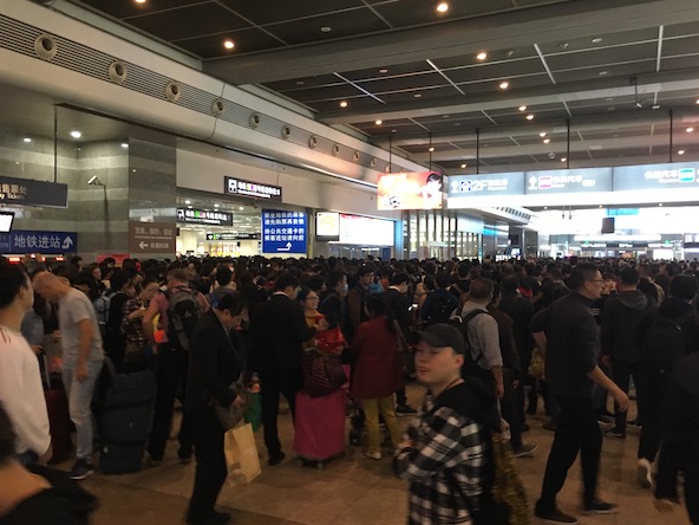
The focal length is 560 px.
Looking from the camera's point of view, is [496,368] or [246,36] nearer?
[496,368]

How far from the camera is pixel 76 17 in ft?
27.6

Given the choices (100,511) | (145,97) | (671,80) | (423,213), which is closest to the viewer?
(100,511)

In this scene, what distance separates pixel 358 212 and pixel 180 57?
1168 cm

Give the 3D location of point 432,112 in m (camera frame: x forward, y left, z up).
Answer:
(14.18, -2.09, 3.76)

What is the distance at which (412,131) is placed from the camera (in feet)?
55.4

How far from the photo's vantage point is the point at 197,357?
3683 millimetres

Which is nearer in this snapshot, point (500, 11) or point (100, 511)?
point (100, 511)

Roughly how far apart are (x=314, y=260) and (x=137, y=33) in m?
5.92

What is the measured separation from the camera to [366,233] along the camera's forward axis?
22.9 meters

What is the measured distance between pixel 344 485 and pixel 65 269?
150 inches

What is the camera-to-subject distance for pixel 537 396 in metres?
7.15

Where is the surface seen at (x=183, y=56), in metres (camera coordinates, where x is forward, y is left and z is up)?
(10.56, 3.11, 3.86)

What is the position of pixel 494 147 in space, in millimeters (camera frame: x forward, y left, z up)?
(18979, -4869, 3875)

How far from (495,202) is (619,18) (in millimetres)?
7585

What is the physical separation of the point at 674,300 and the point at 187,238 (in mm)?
29406

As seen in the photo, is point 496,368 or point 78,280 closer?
point 496,368

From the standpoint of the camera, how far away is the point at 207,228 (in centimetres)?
2875

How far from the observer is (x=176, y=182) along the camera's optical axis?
42.4 feet

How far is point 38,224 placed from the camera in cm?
1167

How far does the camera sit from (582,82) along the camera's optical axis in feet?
39.7

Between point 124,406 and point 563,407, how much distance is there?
3510 millimetres

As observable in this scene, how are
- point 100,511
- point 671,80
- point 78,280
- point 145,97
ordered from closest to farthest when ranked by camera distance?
point 100,511 < point 78,280 < point 145,97 < point 671,80
